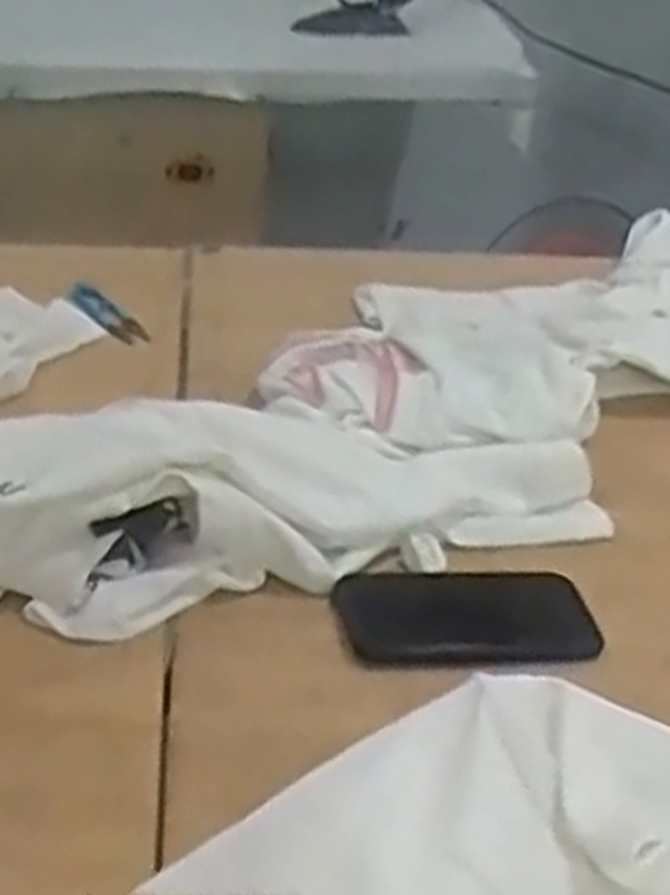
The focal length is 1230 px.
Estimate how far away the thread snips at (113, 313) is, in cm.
110.1
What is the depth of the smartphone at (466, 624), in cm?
76.0
